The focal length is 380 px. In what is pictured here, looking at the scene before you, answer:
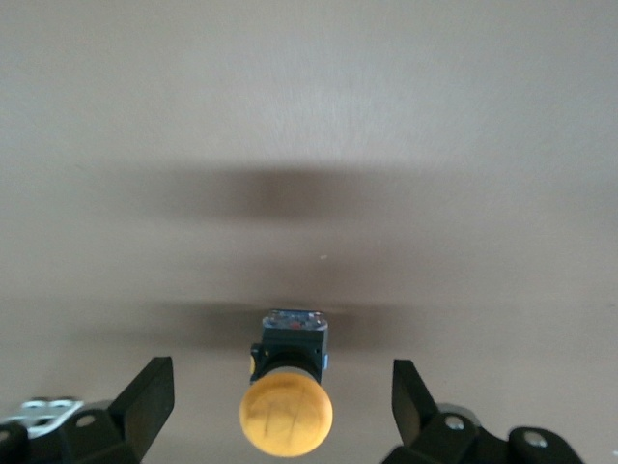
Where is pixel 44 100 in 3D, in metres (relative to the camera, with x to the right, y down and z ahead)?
(-0.143, -0.071, 0.198)

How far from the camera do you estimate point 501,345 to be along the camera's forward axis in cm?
22.8

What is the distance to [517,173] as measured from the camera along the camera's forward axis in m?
0.207

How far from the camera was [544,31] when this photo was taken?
0.631ft

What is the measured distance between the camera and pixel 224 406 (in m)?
0.235

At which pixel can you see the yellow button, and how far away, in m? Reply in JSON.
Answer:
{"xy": [285, 411], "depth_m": 0.147}

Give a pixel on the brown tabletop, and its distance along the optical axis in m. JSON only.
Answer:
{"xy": [309, 146], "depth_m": 0.204}

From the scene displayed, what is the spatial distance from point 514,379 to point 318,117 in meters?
0.200

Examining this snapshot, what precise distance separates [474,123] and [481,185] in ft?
0.112

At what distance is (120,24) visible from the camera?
0.191 meters

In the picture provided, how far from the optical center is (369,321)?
0.736 ft

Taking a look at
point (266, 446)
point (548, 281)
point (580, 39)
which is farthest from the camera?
point (548, 281)

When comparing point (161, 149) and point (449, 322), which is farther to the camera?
point (449, 322)

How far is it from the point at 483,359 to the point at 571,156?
5.07 inches

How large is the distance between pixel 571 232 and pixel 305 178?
0.156 m

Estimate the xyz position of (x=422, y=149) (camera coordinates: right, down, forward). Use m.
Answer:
(0.061, -0.046, 0.204)

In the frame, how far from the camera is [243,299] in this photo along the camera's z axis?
22.1 cm

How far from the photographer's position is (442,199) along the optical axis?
0.210 meters

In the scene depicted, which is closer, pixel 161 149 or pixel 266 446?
pixel 266 446
